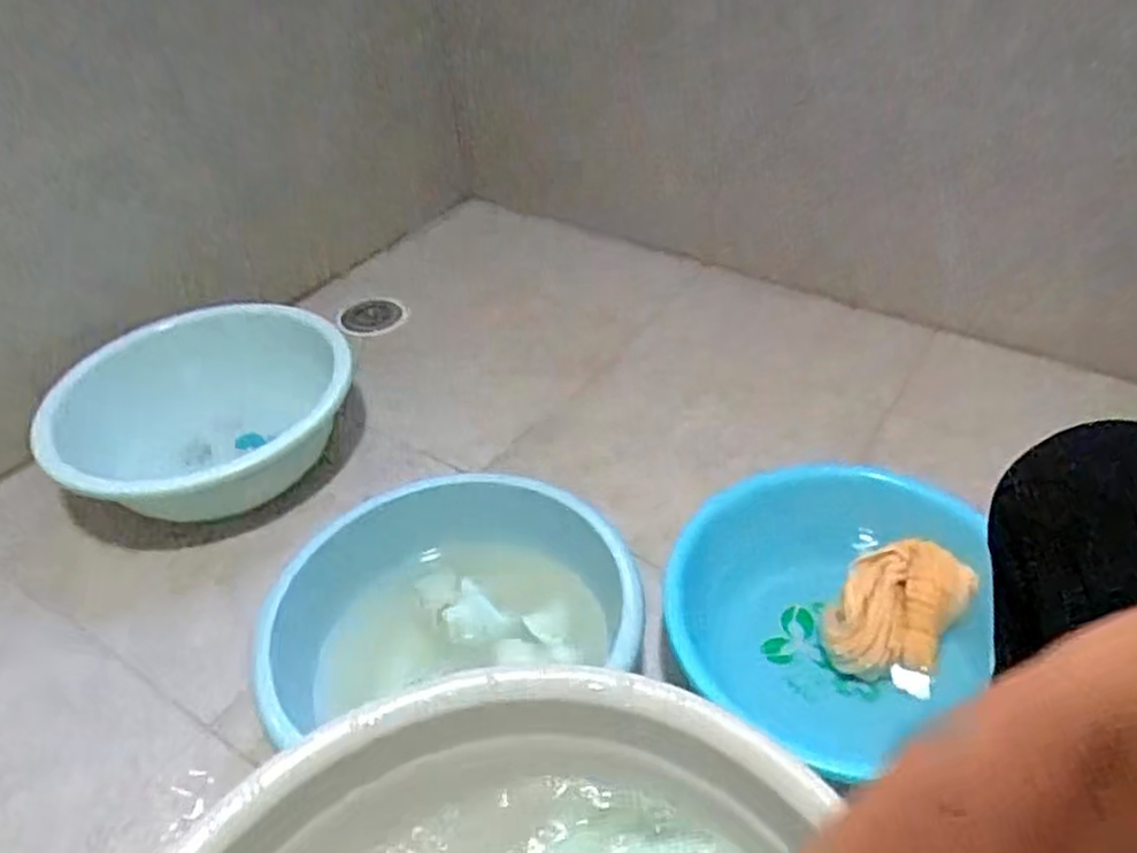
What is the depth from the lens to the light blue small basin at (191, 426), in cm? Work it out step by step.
Opposite edges: (31, 452), (355, 371)
Actual size across the view: about 38.7 cm
Size in pixels = sqrt((355 - 31)^2 + (452 - 371)^2) = 334 px
Focal length: about 810 px
Depth = focal length * actual size / size in pixels = 810 * 38.7 / 334 = 93.9 cm
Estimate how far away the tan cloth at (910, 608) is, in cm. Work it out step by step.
Opposite edges: (934, 542), (858, 678)
Actual size across the view: about 14.7 cm
Size in pixels = sqrt((934 - 858)^2 + (678 - 542)^2) = 156 px
Depth = focal length * actual size / size in pixels = 810 * 14.7 / 156 = 76.3 cm
